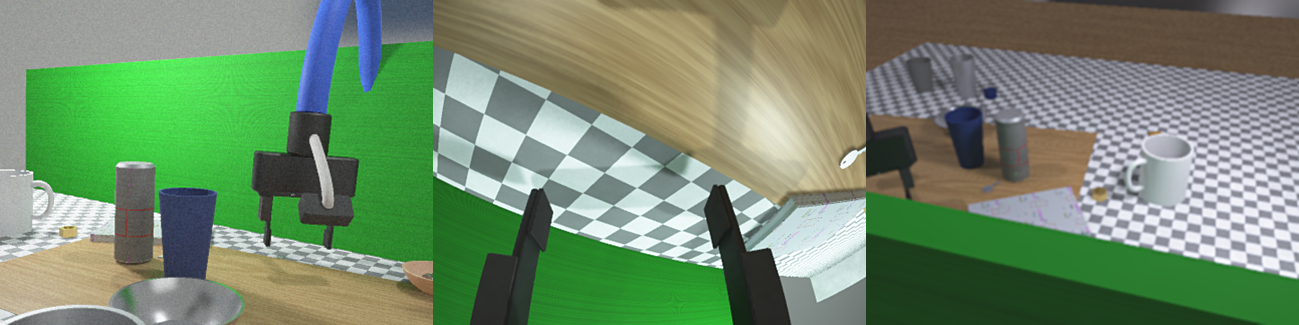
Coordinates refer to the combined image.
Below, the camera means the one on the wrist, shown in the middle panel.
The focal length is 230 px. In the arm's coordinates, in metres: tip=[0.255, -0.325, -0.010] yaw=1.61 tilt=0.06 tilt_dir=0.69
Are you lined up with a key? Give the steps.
Key: pixel (852, 154)
Where the gripper would land: (627, 179)
Error right in the picture ≈ 0.177 m
Error up in the picture ≈ 0.015 m
Picture right, in the arm's axes = (cos(yaw), sin(yaw)) = (cos(1.61), sin(1.61)) = (-0.039, 0.999)
Picture up, in the arm's axes = (-sin(yaw), cos(yaw)) = (-0.999, -0.039)
Move = error right * picture right + error up * picture up = 0.177 * (-0.039, 0.999) + 0.015 * (-0.999, -0.039) = (-0.022, 0.176) m
New position = tip + move = (0.255, -0.325) + (-0.022, 0.176) = (0.233, -0.149) m
Distance to move = sqrt((-0.022)^2 + 0.176^2) = 0.177 m
Lined up (within 0.02 m)? 0.177 >= 0.02, so no
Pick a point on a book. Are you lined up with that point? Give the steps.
Book: pixel (808, 221)
Where the gripper would land: (627, 179)
Error right in the picture ≈ 0.178 m
Error up in the picture ≈ -0.067 m
Picture right, in the arm's axes = (cos(yaw), sin(yaw)) = (cos(1.61), sin(1.61)) = (-0.039, 0.999)
Picture up, in the arm's axes = (-sin(yaw), cos(yaw)) = (-0.999, -0.039)
Move = error right * picture right + error up * picture up = 0.178 * (-0.039, 0.999) + (-0.067) * (-0.999, -0.039) = (0.060, 0.180) m
New position = tip + move = (0.255, -0.325) + (0.060, 0.180) = (0.315, -0.145) m
Distance to move = sqrt(0.060^2 + 0.180^2) = 0.190 m
Lined up (within 0.02 m)? 0.190 >= 0.02, so no
